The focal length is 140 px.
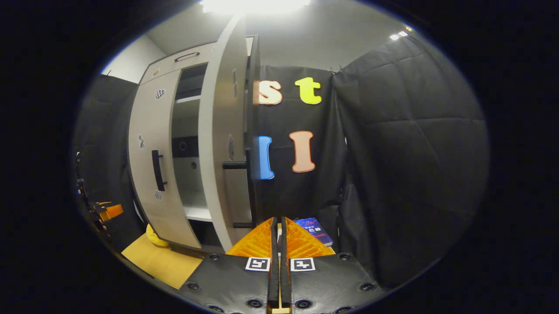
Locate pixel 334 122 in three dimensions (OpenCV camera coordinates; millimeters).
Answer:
(376, -296, 894)

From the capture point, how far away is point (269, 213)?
89.1 centimetres

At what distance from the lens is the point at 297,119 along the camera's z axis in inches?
34.24

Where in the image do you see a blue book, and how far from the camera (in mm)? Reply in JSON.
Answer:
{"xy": [314, 231], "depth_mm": 591}

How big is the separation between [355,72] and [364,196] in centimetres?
88.0

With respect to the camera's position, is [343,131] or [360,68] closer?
[360,68]

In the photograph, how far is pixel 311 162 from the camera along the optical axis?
90.9cm

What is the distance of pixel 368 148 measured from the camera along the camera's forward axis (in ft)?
2.177

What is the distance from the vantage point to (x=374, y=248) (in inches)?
20.77

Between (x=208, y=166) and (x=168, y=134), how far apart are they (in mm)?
265

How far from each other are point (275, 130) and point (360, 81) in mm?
644

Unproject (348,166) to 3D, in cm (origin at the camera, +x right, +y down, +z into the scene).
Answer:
(44.8, 4.5, 85.5)

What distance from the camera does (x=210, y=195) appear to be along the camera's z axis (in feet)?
0.380

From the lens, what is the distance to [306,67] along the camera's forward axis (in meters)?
0.863

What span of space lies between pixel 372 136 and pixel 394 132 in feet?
0.489

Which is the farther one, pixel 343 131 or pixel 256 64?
pixel 343 131

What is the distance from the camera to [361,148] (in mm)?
718
